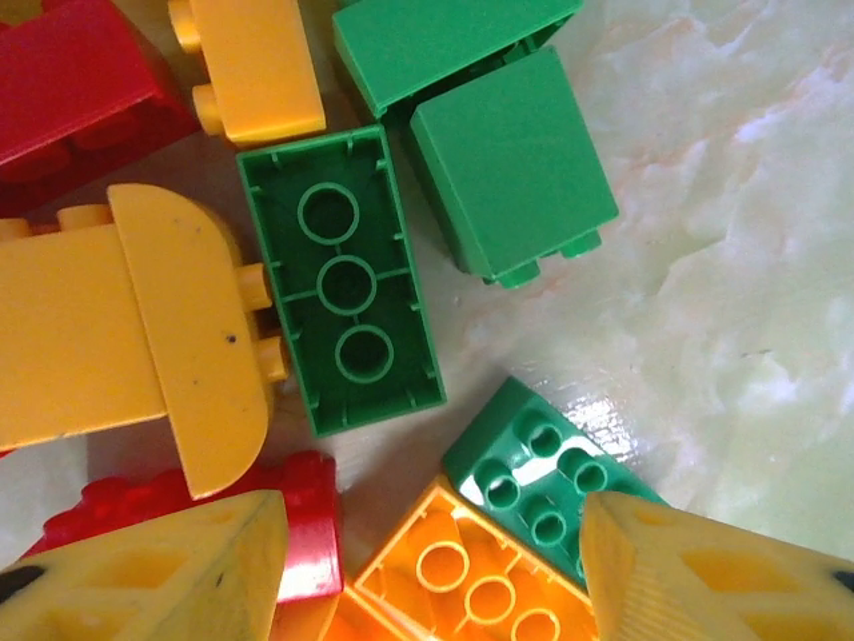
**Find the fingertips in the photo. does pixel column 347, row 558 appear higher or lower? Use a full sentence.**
In the photo, pixel column 347, row 558 appears lower than the fingertips.

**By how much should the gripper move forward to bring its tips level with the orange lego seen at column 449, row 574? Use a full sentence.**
The remaining forward travel before the fingers are even with the orange lego seen at column 449, row 574 is 1.4 centimeters.

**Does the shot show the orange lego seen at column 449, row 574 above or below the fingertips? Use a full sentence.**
In the shot, the orange lego seen at column 449, row 574 is below the fingertips.

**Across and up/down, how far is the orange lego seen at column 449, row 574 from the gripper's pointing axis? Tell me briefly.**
You'd move 0.4 centimeters to the right and 4.6 centimeters down.

